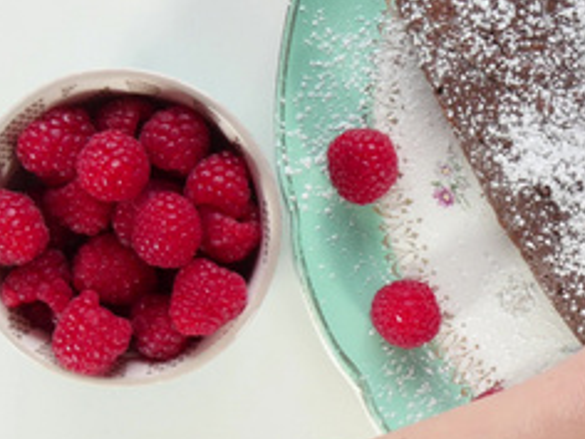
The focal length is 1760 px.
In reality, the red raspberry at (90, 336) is 20 millimeters wide.
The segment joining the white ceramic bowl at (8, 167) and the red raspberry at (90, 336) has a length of 57 millimeters.
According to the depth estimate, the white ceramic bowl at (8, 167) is 506 millimeters from the camera.
